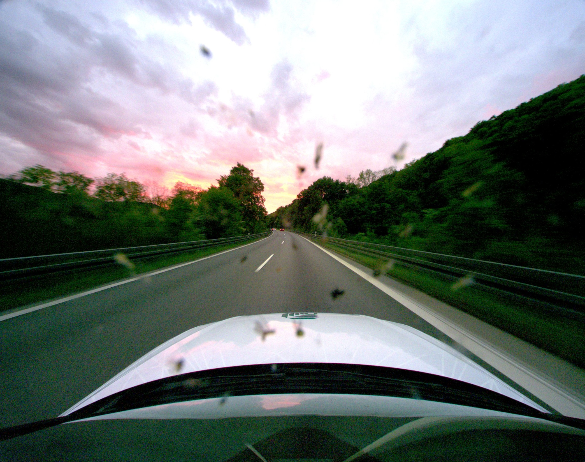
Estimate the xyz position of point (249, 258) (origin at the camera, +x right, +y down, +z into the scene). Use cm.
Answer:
(-277, 164, 1280)

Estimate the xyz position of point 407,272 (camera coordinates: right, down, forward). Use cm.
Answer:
(338, 128, 665)

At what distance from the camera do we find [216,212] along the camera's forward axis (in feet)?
83.8

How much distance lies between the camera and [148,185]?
6658 cm

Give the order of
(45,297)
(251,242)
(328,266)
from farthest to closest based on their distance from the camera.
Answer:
(251,242) > (328,266) > (45,297)

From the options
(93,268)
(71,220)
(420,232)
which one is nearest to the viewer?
(93,268)

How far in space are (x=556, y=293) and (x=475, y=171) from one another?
22.9 meters

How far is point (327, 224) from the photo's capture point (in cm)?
6898

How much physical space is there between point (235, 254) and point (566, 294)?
14.2 metres

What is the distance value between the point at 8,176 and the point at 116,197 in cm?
1745

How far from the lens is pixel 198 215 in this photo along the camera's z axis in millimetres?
25292

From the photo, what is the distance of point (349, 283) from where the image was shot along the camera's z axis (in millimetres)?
6279

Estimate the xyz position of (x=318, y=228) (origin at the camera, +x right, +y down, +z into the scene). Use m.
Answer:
(6.74, -0.32, 66.47)

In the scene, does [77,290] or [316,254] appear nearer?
[77,290]

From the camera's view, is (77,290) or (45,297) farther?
(77,290)

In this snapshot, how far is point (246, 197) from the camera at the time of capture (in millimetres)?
48226

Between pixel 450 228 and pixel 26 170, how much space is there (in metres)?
80.8

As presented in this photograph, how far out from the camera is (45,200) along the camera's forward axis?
4840 centimetres

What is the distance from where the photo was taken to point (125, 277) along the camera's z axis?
762 centimetres

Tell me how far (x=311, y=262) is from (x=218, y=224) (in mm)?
18007

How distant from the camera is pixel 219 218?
25.3 metres

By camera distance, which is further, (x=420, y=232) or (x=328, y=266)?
(x=420, y=232)

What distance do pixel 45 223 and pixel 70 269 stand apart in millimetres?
4097
